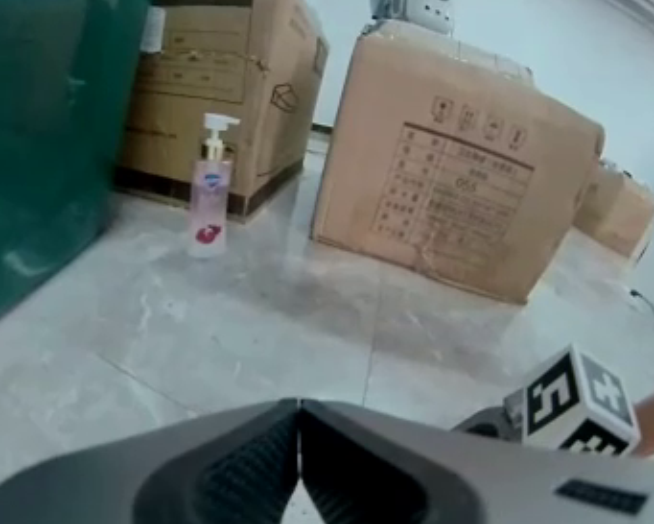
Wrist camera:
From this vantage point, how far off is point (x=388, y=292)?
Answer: 55.0 centimetres
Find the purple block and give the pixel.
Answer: purple block not visible
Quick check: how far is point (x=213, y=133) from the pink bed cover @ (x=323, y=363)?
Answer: not in view
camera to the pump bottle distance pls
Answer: 42.4 centimetres
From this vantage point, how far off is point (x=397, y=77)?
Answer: 46.4 centimetres
